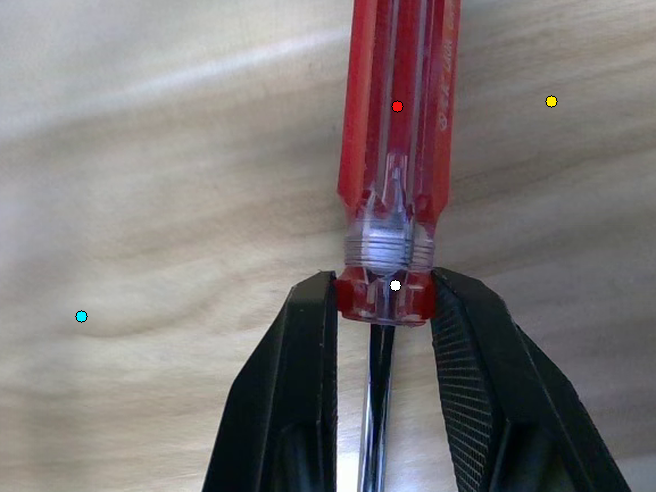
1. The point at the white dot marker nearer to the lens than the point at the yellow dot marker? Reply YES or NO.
YES.
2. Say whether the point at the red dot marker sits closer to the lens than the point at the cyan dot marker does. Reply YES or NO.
YES.
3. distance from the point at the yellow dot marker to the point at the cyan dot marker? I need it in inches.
5.7
